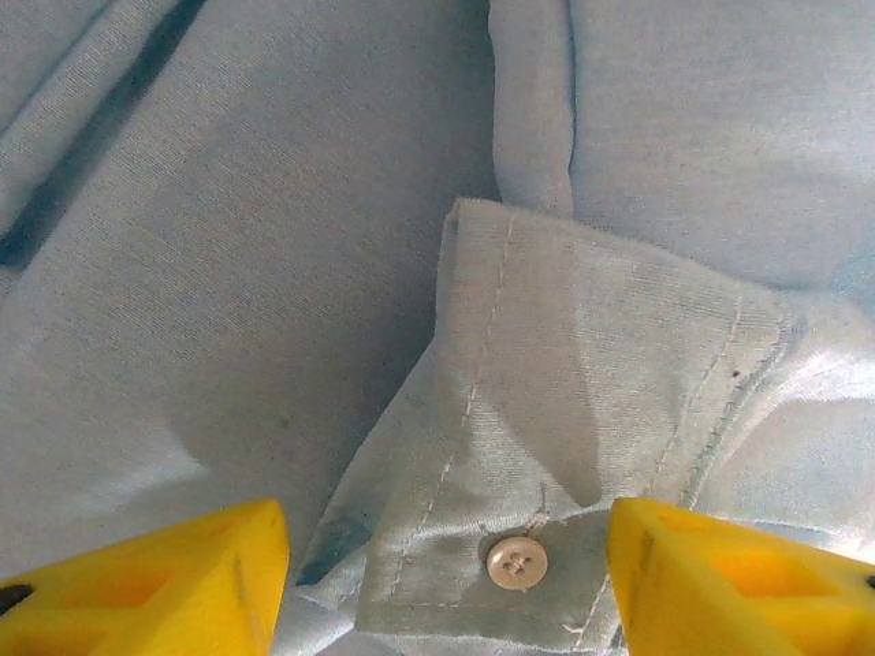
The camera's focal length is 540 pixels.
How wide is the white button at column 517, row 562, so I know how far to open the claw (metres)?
0.011 meters
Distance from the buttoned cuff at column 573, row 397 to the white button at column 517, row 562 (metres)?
0.031 meters
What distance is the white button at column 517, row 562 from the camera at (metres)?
0.092 meters
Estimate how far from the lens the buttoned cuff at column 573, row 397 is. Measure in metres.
0.087 meters
